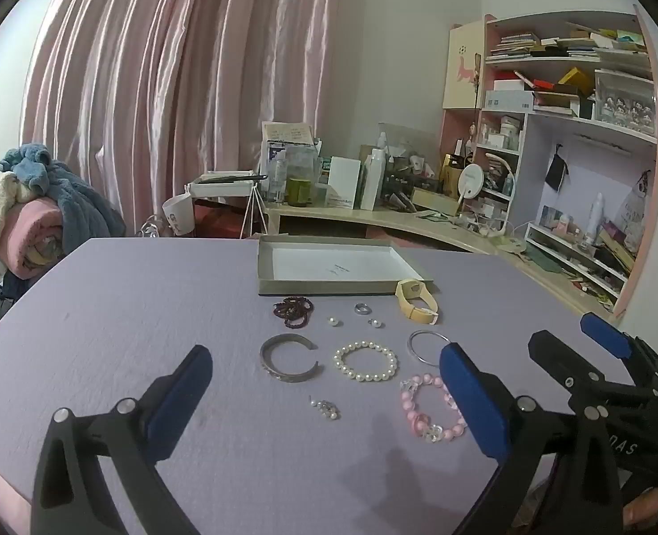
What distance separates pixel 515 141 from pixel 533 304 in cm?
82.3

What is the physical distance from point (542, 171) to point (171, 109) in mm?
1607

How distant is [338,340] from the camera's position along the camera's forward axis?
1.076 feet

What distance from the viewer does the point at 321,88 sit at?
0.982 metres

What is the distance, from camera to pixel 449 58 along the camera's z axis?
1067 mm

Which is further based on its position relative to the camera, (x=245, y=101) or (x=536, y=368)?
(x=245, y=101)

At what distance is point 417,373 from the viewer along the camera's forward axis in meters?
0.286

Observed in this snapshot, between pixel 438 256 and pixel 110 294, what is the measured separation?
699mm

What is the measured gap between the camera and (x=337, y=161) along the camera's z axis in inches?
36.78

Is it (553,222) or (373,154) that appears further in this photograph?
(373,154)

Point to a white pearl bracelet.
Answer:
(364, 361)

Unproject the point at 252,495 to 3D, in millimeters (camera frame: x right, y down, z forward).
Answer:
(-57, 169, 144)

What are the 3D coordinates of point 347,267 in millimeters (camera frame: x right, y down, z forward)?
(34, 1, 513)

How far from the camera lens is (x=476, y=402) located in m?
0.077

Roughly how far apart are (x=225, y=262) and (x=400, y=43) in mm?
1376

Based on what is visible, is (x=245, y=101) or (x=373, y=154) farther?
(x=373, y=154)

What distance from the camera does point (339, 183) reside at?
96.6 centimetres

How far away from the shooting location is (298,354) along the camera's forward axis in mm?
296

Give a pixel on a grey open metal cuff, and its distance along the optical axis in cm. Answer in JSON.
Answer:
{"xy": [290, 357], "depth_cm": 29.0}
